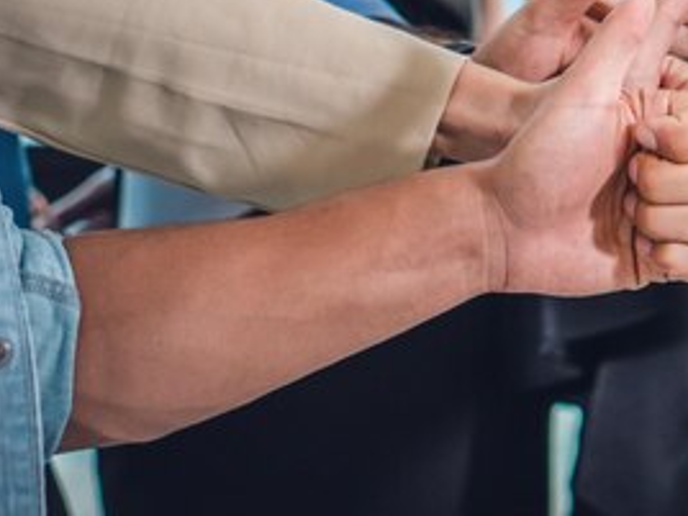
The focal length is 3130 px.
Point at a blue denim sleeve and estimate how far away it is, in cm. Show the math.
Location: (50, 327)
Opposite edges: (42, 232), (57, 450)
Size in pixels = √((57 - 42)² + (450 - 232)²) = 219 px
Physical size ≈ 9.5 cm
Distance = focal length × physical size / size in pixels = 3130 × 9.5 / 219 = 135.8 cm
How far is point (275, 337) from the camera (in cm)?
141.5
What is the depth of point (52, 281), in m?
1.356
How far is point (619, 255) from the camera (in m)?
1.489
